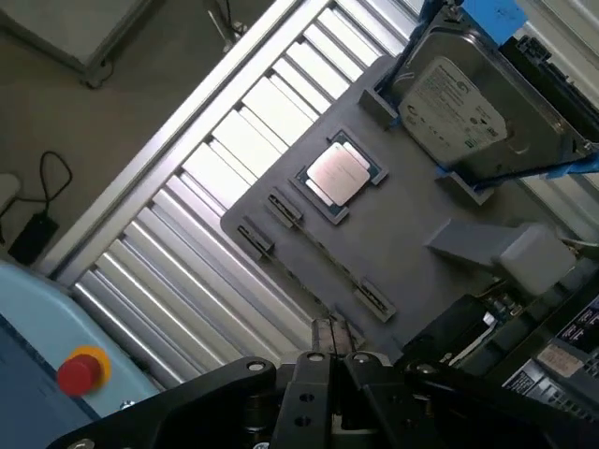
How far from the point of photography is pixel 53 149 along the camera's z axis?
1.179 metres

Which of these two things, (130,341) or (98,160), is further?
(98,160)

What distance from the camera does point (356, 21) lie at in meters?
0.320

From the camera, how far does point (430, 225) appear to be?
0.318 metres

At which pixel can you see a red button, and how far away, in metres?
(80, 373), 0.281 metres

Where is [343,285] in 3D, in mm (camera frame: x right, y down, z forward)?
(40, 50, 323)

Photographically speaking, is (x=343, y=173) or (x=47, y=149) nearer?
(x=343, y=173)

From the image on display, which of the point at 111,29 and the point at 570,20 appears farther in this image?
the point at 111,29

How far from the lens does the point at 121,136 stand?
1.165m

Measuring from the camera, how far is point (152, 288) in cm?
33.8

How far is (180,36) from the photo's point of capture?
1.139m

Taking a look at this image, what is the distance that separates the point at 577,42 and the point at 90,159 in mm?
1254

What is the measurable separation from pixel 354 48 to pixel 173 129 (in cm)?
17.4

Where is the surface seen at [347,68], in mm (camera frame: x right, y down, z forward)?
(43, -140, 321)

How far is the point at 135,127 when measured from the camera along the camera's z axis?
1.161 m

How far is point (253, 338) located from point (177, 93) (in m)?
1.024

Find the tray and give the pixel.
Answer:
(412, 282)

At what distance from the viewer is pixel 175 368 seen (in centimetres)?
34.0

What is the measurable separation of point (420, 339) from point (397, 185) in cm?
12.7
